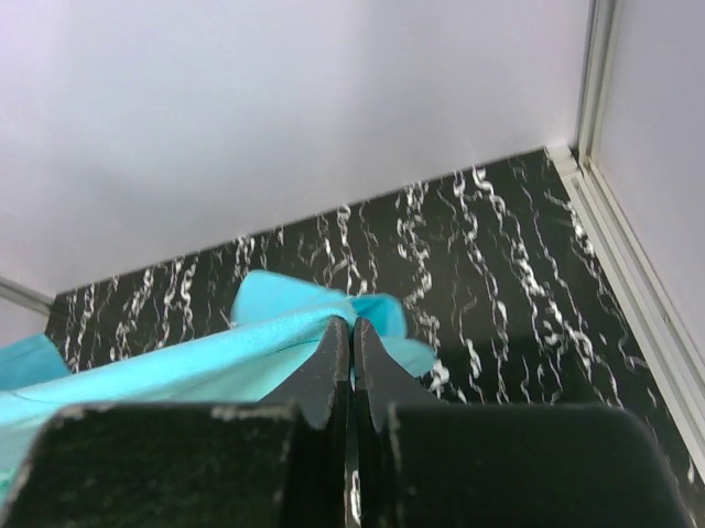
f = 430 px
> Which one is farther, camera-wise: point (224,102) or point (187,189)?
point (187,189)
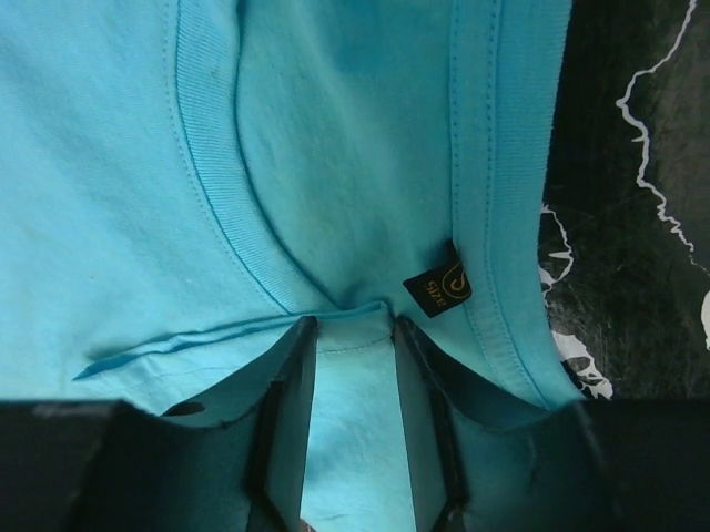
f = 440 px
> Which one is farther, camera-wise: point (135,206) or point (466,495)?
point (135,206)
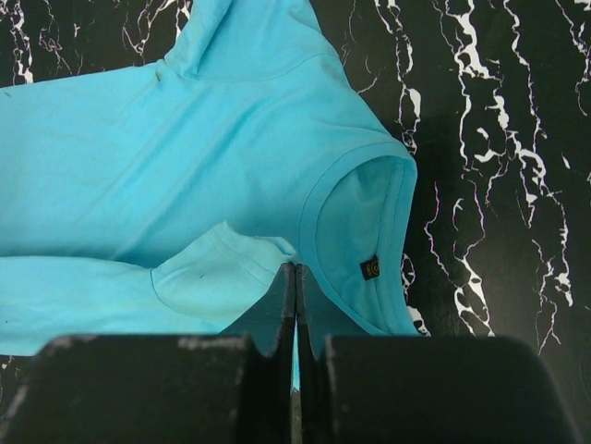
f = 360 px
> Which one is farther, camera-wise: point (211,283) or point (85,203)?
point (85,203)
